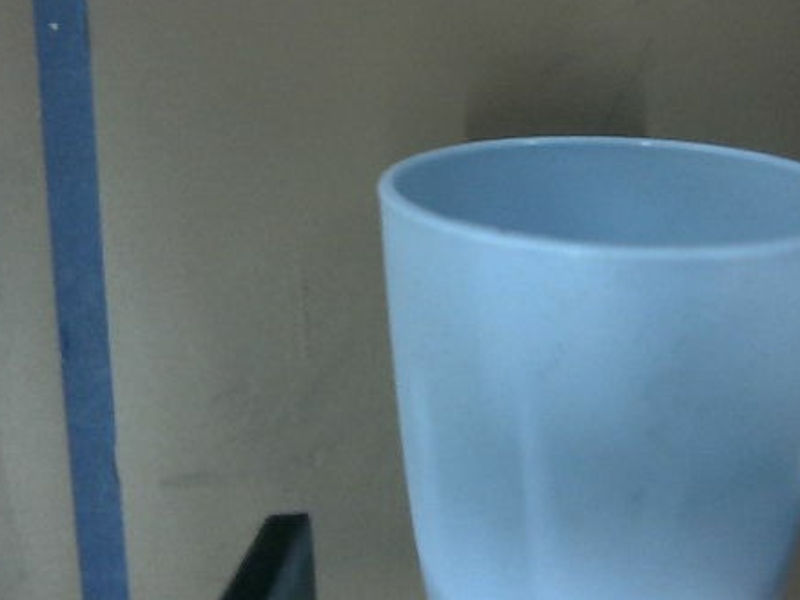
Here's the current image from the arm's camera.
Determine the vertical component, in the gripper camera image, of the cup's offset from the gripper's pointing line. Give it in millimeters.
up 37
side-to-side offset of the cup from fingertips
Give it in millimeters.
right 7
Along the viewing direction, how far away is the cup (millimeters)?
127
